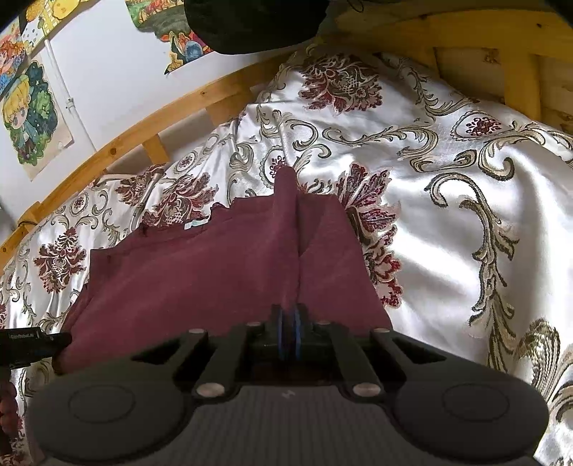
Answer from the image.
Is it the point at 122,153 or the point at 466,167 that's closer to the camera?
The point at 466,167.
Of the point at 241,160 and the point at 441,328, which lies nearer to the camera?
The point at 441,328.
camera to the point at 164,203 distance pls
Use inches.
Approximately 17.8in.
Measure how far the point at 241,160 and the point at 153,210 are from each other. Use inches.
Approximately 7.7in.
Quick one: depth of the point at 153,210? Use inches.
Approximately 18.1in.
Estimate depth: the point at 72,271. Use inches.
Approximately 17.2in.
